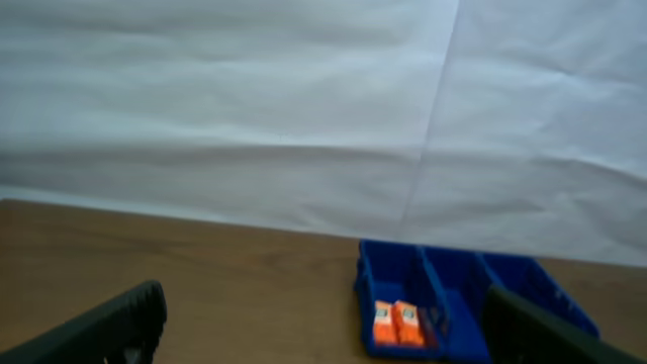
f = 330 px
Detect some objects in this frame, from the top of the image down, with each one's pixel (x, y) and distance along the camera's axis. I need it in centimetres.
1. blue plastic bin: [449, 287]; 55.4 cm
2. orange small box: [409, 332]; 44.5 cm
3. orange small box: [384, 333]; 43.3 cm

